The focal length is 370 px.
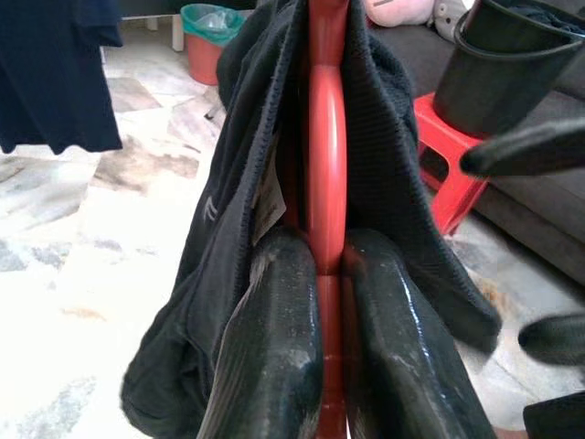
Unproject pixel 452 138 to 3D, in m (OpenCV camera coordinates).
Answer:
(0.411, -0.215, 0.975)

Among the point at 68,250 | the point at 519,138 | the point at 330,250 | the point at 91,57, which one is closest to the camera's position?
the point at 330,250

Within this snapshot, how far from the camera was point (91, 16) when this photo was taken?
0.628 meters

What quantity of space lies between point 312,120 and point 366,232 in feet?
0.097

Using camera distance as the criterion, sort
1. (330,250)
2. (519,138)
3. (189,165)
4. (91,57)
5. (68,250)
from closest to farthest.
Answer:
(330,250) < (519,138) < (91,57) < (68,250) < (189,165)

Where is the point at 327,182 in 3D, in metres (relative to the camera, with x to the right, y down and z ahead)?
(0.007, -0.008, 0.083)

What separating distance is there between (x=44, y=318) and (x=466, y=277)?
3.122 feet

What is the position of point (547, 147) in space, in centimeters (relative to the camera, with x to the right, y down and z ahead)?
(11.8, -3.4, 17.3)

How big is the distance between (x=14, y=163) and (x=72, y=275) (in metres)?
0.450

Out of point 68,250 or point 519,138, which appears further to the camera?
point 68,250

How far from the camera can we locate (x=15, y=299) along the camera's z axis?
0.818 meters

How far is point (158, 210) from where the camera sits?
1.073m

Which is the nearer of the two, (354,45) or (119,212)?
(354,45)

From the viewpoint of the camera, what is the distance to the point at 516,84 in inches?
33.80

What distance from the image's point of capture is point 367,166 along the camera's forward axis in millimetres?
97

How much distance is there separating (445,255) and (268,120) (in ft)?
0.188

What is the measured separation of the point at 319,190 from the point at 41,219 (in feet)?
3.637

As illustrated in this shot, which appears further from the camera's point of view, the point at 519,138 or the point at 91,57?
the point at 91,57

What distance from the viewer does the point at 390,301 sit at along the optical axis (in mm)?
63

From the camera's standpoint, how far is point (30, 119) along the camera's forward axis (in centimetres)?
82.3

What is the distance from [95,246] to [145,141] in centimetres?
45.7

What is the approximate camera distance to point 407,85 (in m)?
0.118

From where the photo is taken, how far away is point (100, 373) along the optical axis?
76.0 centimetres
